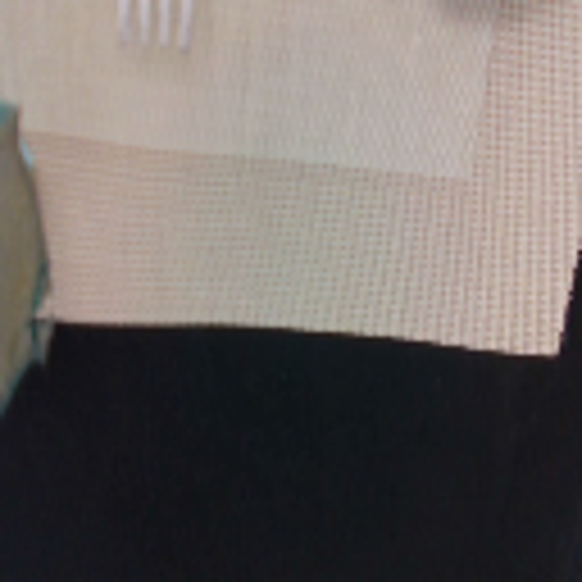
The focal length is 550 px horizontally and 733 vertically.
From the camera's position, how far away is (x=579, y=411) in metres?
0.187

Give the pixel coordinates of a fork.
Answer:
[165, 20]

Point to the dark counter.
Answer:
[297,456]
